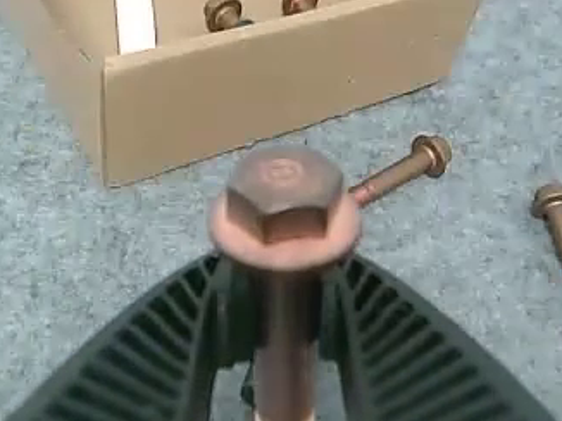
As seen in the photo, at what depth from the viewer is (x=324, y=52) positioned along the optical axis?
31.7 centimetres

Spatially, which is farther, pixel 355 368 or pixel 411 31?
pixel 411 31

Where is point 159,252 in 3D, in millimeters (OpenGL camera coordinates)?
(-45, -15, -297)

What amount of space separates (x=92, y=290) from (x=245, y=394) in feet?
0.229

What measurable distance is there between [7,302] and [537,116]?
0.233 metres

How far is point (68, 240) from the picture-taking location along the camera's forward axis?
0.291m

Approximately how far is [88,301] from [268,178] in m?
0.181

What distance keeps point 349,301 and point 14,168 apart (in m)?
0.223

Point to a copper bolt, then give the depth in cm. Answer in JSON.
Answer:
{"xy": [285, 313], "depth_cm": 12.0}

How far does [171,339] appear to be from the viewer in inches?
4.07

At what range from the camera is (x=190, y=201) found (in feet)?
1.023

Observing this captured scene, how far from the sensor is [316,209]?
4.42 inches

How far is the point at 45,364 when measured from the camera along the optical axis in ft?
0.872

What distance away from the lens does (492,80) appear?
363 millimetres

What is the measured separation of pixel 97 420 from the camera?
90 millimetres

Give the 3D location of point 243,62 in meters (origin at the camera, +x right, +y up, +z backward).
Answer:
(-0.014, 0.057, -0.298)

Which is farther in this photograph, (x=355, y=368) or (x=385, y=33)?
(x=385, y=33)
